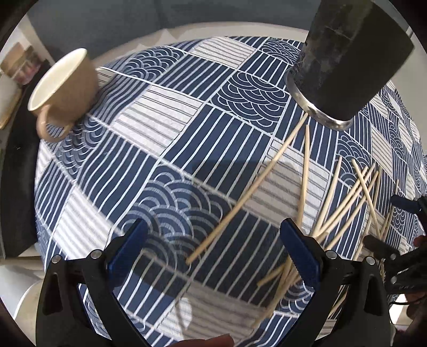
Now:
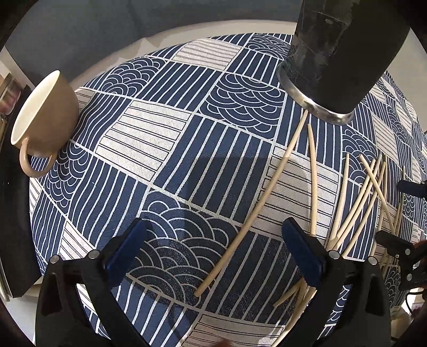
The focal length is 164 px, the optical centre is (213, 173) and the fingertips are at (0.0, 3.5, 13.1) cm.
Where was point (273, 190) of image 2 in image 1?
[267, 177]
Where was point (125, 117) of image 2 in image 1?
[142, 99]
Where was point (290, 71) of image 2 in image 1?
[297, 76]
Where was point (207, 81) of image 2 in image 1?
[221, 76]
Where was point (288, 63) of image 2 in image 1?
[295, 69]
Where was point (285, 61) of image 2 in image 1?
[294, 67]
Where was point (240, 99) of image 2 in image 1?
[248, 95]
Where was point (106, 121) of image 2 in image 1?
[124, 100]
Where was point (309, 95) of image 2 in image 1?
[312, 100]
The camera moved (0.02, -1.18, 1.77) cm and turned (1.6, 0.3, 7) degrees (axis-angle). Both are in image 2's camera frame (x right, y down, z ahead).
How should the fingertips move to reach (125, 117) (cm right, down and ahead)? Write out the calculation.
Same point in image 1: (142, 99)
Lens distortion: too large to triangulate
Estimated depth ≈ 14.3 cm
Right of the camera ≈ -9.0 cm
Down from the camera ≈ -5.7 cm
Offset = (right, down, depth) − fingertips = (-9.0, -5.7, 14.3) − (0.0, 3.5, 13.1) = (-9.0, -9.2, 1.2) cm
Between the fingers? no
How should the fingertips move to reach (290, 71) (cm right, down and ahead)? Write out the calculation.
Same point in image 1: (297, 76)
Lens distortion: too large to triangulate
Estimated depth ≈ 14.1 cm
Right of the camera ≈ 8.5 cm
Down from the camera ≈ -11.3 cm
Offset = (right, down, depth) − fingertips = (8.5, -11.3, 14.1) − (0.0, 3.5, 13.1) = (8.5, -14.8, 1.0) cm
Between the fingers? no
